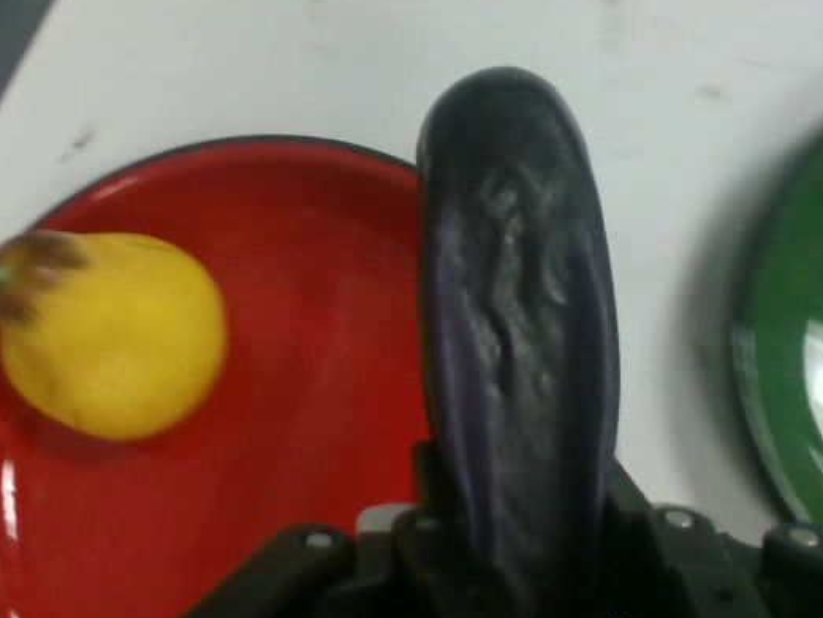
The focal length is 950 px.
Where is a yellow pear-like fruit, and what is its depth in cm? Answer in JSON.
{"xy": [108, 335], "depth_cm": 31.4}
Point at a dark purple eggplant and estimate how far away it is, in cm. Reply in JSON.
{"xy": [518, 335], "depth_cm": 14.9}
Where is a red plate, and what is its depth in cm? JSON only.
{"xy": [306, 465], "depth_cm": 35.1}
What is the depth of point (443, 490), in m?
0.148
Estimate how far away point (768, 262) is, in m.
0.341
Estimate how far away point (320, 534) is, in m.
0.135
